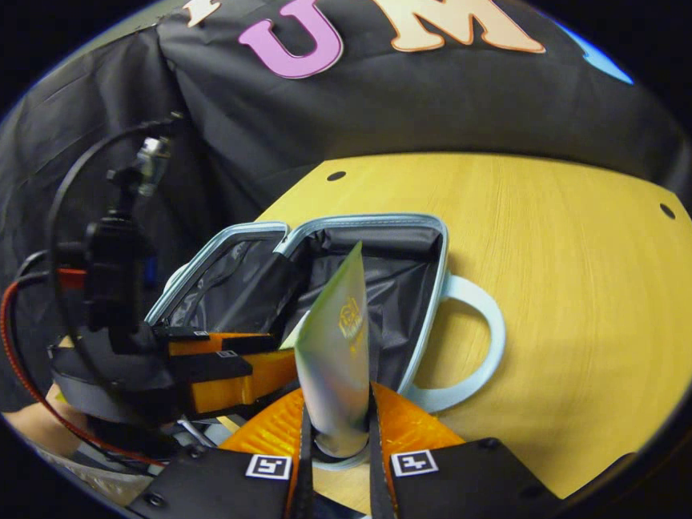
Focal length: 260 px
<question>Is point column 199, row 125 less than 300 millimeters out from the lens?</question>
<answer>No</answer>
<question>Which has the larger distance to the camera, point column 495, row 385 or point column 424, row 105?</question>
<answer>point column 424, row 105</answer>
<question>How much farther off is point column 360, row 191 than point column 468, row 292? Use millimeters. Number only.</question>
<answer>306</answer>
